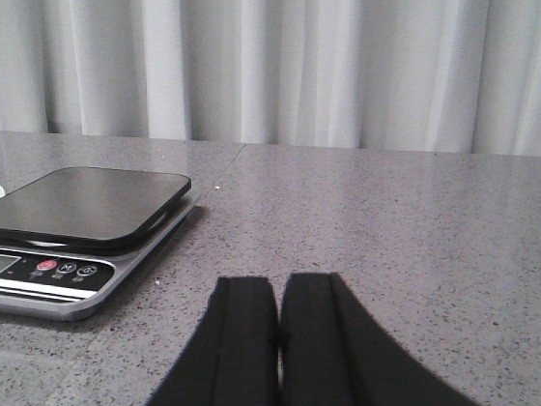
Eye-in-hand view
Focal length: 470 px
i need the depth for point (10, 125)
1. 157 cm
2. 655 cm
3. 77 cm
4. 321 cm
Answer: 3
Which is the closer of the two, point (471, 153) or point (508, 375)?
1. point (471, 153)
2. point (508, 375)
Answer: 2
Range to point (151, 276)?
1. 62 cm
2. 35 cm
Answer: 2
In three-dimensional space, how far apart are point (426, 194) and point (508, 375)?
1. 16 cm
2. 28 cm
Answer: 2
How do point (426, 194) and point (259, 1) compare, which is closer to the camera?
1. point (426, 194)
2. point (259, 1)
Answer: 1
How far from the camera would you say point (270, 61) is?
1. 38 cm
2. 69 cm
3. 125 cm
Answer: 2
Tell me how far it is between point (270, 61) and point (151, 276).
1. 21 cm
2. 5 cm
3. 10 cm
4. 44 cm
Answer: 4
